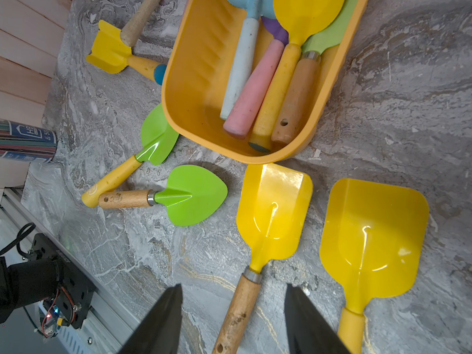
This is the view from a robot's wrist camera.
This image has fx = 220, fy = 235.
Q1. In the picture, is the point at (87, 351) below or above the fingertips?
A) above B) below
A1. B

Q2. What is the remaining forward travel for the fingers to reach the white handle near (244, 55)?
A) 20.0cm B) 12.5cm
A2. A

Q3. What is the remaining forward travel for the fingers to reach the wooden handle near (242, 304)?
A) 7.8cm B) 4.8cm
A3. A

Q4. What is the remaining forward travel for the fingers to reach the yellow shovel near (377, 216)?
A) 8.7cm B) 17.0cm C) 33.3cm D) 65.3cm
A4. A

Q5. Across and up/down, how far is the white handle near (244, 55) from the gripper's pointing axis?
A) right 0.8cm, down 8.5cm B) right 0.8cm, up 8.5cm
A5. B

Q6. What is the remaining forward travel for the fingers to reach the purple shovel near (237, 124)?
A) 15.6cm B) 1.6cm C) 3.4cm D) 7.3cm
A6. A

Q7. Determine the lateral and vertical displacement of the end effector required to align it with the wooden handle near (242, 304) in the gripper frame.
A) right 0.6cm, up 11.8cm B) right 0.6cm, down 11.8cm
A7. B

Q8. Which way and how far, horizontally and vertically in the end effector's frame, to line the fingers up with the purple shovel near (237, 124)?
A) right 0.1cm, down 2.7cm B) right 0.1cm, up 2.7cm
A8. B

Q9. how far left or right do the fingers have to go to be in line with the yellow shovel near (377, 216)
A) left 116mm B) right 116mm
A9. B

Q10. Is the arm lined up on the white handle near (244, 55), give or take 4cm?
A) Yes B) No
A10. B

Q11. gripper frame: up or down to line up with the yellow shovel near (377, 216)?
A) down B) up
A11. A

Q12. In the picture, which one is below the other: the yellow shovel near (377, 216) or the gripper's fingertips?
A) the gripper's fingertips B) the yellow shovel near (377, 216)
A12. A

